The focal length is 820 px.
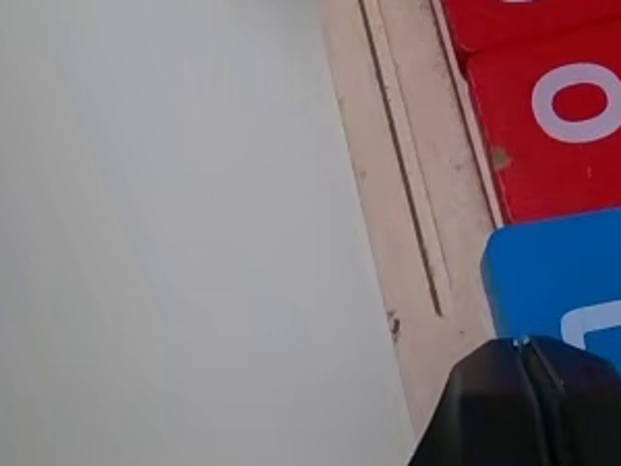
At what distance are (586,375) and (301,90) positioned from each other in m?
0.07

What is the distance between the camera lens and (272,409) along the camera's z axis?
4.49 inches

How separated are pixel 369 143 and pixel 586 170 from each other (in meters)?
0.03

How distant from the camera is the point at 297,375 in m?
0.12

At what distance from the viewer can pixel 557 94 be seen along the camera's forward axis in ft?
0.36

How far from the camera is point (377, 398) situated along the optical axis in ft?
0.36

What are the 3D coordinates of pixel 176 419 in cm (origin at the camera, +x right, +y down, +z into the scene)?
(-1.8, 2.6, 11.7)

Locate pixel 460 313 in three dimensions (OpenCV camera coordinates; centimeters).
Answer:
(2.0, 1.1, 10.8)

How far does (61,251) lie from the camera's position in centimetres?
12.9

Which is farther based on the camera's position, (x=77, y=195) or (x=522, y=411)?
(x=77, y=195)

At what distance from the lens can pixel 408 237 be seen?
0.11 m

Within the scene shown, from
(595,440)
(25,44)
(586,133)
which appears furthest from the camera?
(25,44)

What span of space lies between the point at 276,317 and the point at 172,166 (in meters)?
0.03

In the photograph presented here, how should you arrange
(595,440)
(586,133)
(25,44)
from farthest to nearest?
(25,44) > (586,133) > (595,440)

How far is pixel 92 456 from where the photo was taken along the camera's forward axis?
118mm

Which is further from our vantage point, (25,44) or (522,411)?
(25,44)

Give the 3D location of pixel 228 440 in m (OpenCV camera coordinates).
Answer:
(-0.011, 0.029, 0.114)

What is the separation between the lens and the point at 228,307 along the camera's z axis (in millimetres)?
120

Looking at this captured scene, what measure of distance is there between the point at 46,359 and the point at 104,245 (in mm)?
19

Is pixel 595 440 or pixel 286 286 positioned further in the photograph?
pixel 286 286

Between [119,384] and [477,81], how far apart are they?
0.07 meters

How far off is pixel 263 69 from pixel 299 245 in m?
0.03

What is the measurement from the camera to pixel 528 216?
104 millimetres
